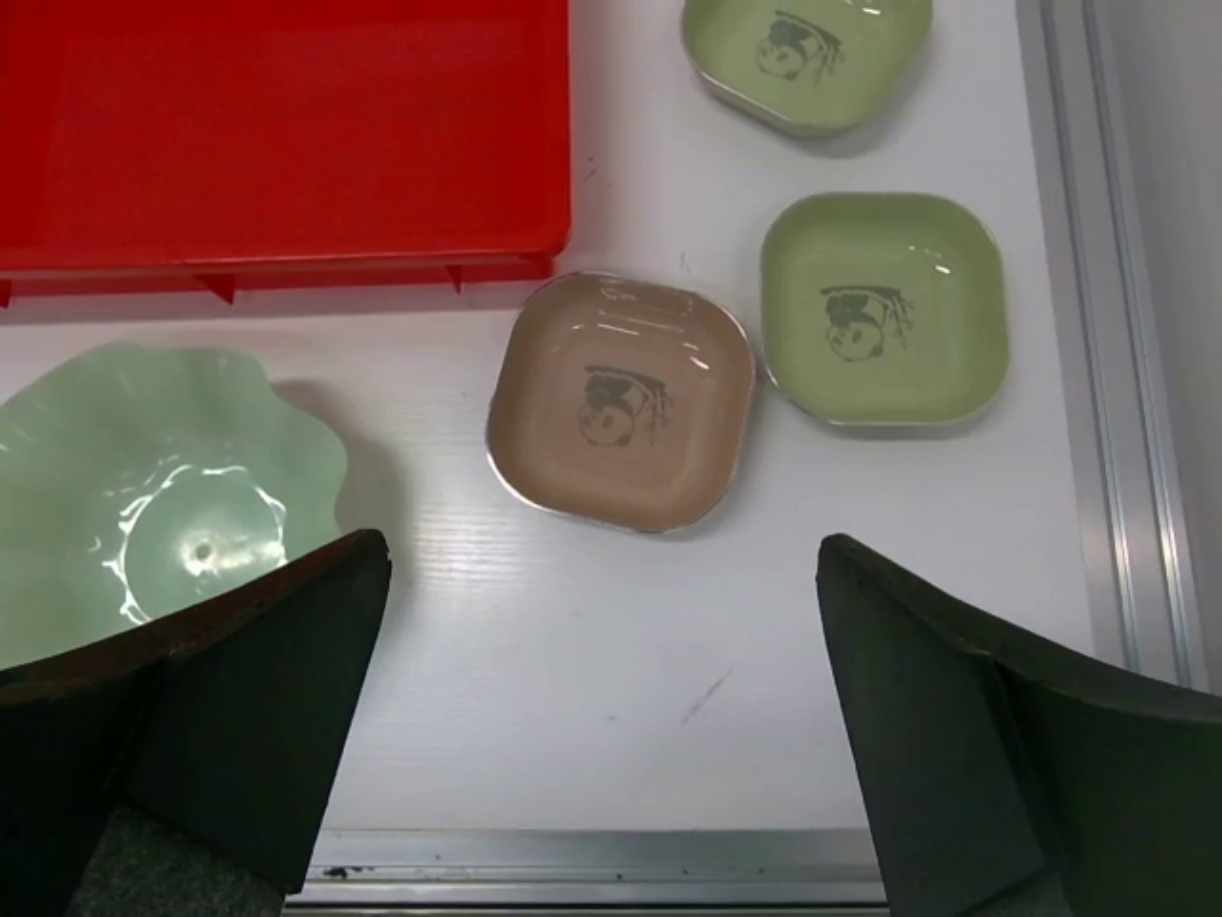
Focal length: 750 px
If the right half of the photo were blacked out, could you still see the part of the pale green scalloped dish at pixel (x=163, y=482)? Yes.
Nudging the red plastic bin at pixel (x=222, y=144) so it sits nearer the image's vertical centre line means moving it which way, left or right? Right.
